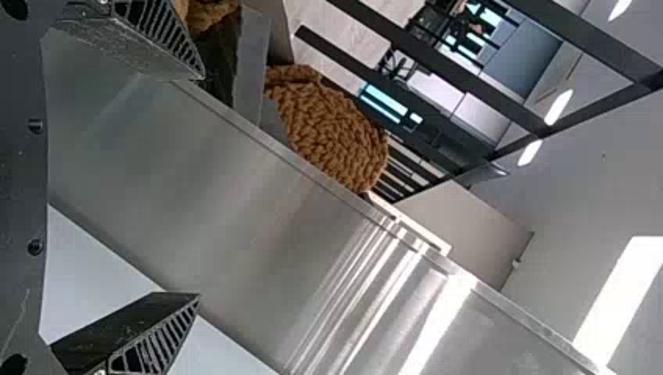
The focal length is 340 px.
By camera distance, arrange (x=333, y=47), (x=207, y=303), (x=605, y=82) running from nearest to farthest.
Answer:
(x=207, y=303) → (x=333, y=47) → (x=605, y=82)

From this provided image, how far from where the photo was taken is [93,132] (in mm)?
608

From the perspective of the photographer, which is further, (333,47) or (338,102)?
(338,102)

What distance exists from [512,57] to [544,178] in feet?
5.37

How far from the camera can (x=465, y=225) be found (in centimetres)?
334.9

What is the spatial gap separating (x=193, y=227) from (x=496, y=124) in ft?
15.83

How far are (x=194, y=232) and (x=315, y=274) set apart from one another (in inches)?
8.57

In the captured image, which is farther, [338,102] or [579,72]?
[579,72]

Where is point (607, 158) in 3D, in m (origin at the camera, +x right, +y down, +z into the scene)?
(2.508, -0.254, 3.050)

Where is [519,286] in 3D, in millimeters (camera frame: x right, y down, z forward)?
(1744, 934, 3119)

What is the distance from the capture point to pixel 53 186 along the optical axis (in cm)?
60.0

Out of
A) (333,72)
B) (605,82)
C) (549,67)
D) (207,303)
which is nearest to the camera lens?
(207,303)

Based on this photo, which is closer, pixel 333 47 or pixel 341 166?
pixel 333 47

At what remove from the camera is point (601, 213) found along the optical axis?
2.78 m

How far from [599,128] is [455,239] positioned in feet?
5.99

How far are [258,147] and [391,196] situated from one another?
1.90 metres

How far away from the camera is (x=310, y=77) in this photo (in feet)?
3.71

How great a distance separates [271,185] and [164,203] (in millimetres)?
190

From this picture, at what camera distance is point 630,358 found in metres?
1.94

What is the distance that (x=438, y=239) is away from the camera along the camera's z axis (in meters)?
3.32

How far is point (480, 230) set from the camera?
3.36 metres

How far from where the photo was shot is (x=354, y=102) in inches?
46.47

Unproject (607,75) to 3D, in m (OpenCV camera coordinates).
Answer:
(2.822, -1.136, 3.433)
